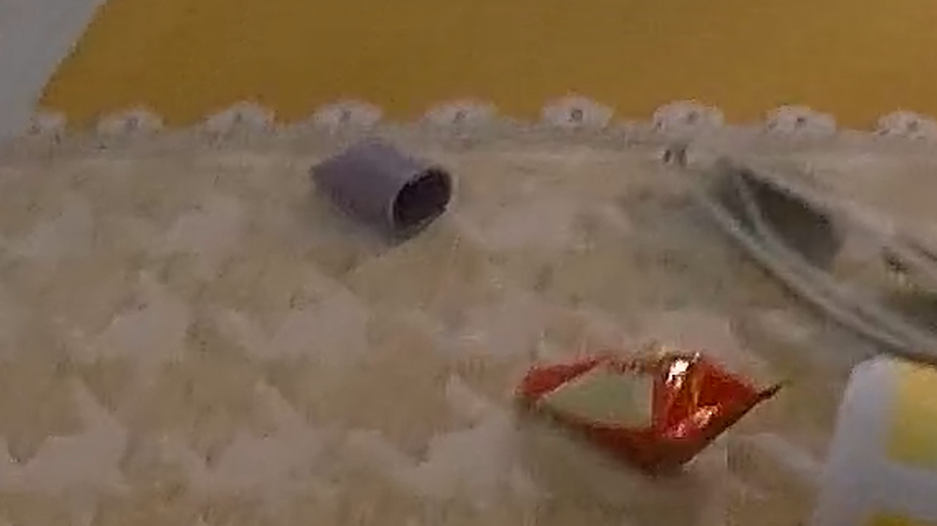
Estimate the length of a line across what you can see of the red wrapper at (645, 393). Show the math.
True size ≈ 2.5 cm
Endpoints: (617, 458), (664, 351)
Apparent size = √((664 − 617)² + (458 − 351)²) = 117 px
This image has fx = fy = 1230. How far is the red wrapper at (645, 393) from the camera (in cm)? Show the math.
Distance from the camera = focal length × true size ÷ apparent size = 1230 × 2.5 ÷ 117 = 26.3 cm
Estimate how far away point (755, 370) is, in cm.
28.5
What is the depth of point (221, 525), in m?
0.242
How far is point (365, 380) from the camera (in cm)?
27.5
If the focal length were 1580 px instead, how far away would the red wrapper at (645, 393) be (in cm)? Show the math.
Distance from the camera = focal length × true size ÷ apparent size = 1580 × 2.5 ÷ 117 = 33.8 cm
